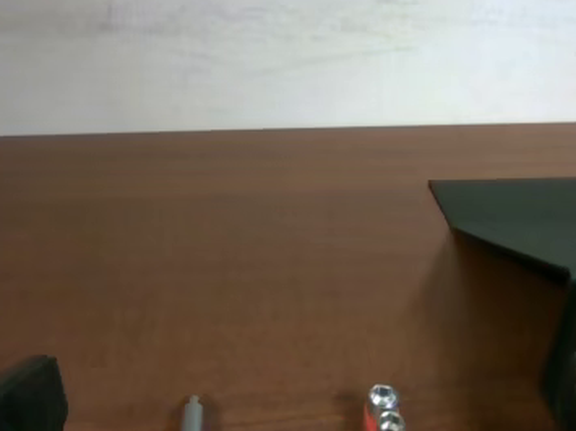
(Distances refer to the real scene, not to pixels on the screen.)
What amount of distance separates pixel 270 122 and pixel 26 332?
1.235 ft

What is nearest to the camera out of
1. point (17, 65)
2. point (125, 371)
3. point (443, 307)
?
point (125, 371)

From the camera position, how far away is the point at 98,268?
0.42m

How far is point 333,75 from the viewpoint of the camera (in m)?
0.62

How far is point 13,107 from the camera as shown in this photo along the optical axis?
0.63 metres

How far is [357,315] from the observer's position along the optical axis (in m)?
0.37

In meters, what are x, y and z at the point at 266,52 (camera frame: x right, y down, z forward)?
(-0.024, -0.189, 0.603)

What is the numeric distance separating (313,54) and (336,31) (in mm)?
37

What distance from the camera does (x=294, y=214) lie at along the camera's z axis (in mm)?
484

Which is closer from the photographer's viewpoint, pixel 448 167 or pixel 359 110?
pixel 448 167

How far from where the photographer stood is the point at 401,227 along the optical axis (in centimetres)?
46.2

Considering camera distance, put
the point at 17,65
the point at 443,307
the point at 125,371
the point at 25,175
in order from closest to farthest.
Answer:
the point at 125,371 → the point at 443,307 → the point at 25,175 → the point at 17,65

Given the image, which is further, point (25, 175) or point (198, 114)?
point (198, 114)

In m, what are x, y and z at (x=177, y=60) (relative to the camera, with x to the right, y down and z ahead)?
(-0.126, -0.179, 0.606)

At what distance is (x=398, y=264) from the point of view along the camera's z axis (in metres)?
0.42

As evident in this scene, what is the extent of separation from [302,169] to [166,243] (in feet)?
0.58

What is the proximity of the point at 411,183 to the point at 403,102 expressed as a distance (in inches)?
6.14

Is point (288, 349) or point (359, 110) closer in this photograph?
point (288, 349)

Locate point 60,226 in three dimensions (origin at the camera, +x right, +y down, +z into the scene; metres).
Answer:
(-0.199, 0.009, 0.474)

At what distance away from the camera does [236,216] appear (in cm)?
48.4

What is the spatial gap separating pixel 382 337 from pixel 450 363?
0.152 feet

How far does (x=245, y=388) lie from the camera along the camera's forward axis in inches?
12.52

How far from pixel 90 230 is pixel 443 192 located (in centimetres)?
32.9
